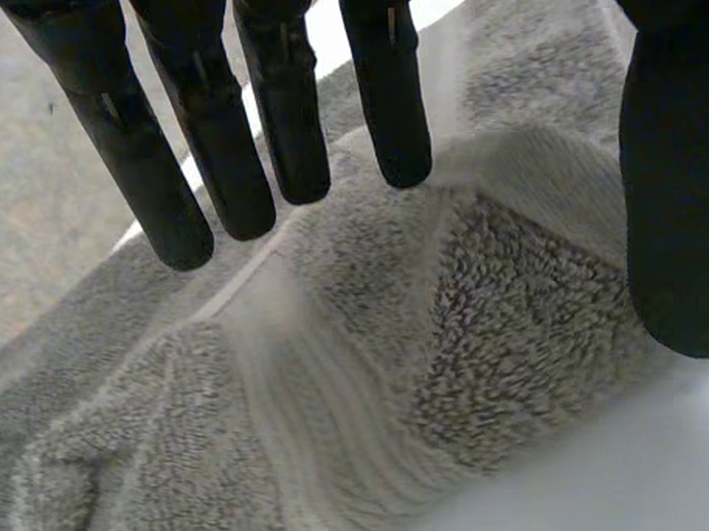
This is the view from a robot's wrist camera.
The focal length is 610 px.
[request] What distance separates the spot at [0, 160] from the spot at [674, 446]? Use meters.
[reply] roughly 0.502 meters
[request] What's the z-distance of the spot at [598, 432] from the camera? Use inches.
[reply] roughly 4.3 inches
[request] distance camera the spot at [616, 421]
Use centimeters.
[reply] roughly 10.7 centimeters
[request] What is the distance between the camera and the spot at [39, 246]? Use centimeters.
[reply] roughly 48.9 centimeters
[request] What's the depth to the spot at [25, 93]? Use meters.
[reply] roughly 0.475 meters
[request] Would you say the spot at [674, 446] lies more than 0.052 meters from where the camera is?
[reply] yes
